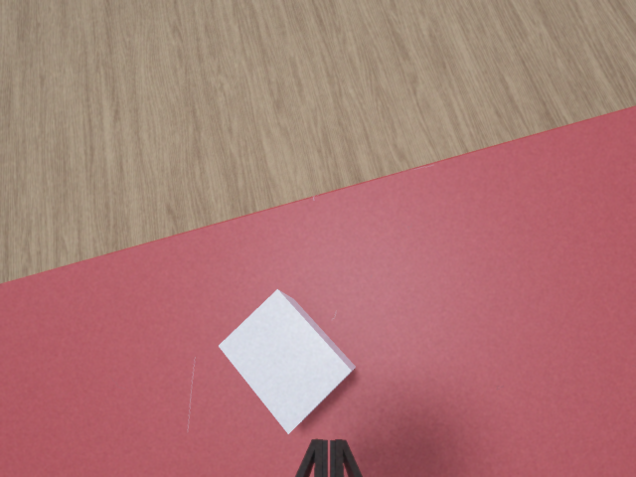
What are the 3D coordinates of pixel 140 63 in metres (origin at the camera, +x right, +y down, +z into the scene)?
(-0.547, -0.541, 1.190)

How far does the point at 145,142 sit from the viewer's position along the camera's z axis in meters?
1.106

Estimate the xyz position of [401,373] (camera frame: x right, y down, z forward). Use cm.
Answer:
(5.4, 8.7, 24.8)

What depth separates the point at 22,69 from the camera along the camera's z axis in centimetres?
125.7

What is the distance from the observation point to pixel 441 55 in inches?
41.02

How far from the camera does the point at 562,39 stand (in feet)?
3.288

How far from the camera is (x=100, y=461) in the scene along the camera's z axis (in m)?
0.260

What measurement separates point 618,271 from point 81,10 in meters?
1.634

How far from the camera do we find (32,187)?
44.13 inches

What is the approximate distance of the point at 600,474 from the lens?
8.59 inches

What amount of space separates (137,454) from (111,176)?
3.297 feet

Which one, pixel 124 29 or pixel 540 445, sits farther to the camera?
pixel 124 29

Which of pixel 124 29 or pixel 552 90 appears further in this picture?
pixel 124 29

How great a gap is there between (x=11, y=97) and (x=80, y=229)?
56.1cm

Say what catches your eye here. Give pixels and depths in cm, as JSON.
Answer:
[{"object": "block", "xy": [286, 359], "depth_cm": 21.5}]

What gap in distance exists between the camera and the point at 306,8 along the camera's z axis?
3.785ft

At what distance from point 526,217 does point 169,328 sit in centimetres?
26.3

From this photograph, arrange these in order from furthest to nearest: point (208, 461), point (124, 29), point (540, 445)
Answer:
point (124, 29) → point (208, 461) → point (540, 445)
